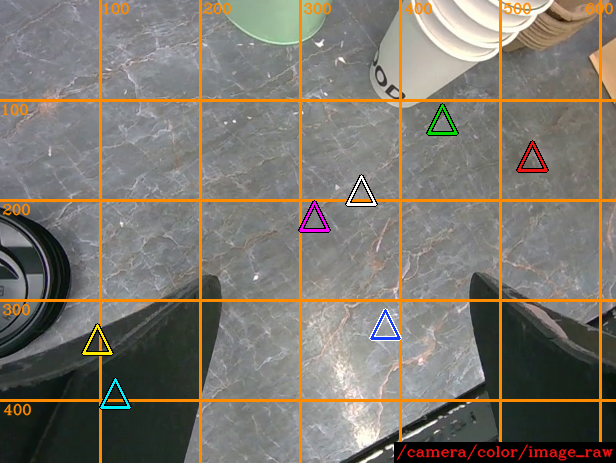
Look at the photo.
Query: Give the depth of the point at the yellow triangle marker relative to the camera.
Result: The point at the yellow triangle marker lies at roughly 9.5 cm from the camera.
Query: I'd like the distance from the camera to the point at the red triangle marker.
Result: From the look of it, the point at the red triangle marker is 45.5 cm from the camera.
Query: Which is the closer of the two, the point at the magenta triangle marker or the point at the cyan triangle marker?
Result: Of the point at the cyan triangle marker and the point at the magenta triangle marker, the one nearer the lens is the point at the cyan triangle marker.
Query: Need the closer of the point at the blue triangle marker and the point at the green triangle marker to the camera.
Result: The nearer to the camera, of the point at the blue triangle marker and the point at the green triangle marker, is the point at the blue triangle marker.
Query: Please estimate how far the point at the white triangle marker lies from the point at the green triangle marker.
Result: A straight line from the point at the white triangle marker to the point at the green triangle marker would be 12.4 cm long.
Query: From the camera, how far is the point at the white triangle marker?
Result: From the lens, the point at the white triangle marker is about 39.1 cm away.
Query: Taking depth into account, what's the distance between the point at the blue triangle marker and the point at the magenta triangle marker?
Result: The point at the blue triangle marker and the point at the magenta triangle marker sit about 11.2 cm from each other.
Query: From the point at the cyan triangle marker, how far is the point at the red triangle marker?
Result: The distance from the point at the cyan triangle marker to the point at the red triangle marker is 48.0 cm.
